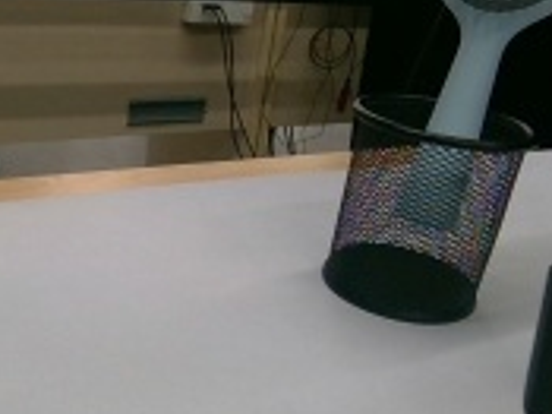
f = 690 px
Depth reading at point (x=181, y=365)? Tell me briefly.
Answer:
Close to 0.295 metres.
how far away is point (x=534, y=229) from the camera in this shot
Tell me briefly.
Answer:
0.531 metres.
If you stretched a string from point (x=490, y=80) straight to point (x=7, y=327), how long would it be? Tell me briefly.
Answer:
That's roughly 0.270 metres.
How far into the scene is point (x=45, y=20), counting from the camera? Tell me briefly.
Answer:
Estimated at 1.405 metres.
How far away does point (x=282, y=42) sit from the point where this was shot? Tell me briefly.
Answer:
About 1.755 metres.
